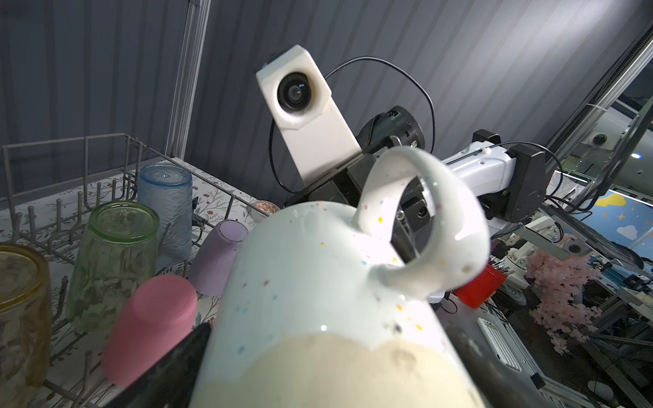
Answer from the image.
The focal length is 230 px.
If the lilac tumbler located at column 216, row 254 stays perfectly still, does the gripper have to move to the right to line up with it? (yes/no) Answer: no
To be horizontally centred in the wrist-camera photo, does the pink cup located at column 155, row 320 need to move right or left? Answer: right
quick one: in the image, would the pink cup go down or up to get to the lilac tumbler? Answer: up
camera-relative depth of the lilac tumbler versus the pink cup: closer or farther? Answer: farther
